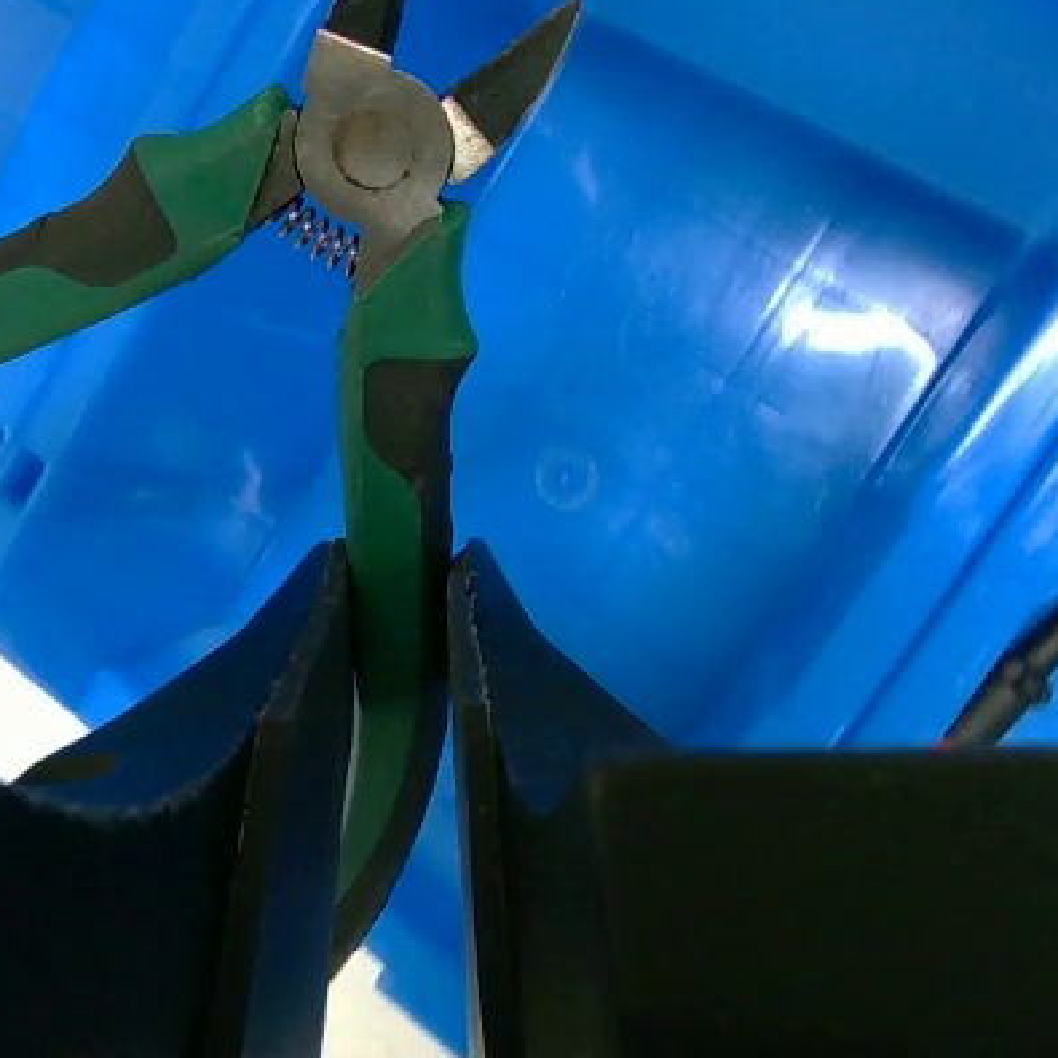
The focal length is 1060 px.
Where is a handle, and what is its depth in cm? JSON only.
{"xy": [411, 346], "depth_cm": 12.3}
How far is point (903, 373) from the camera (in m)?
0.255
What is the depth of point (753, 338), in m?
0.267
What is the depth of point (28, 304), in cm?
12.4
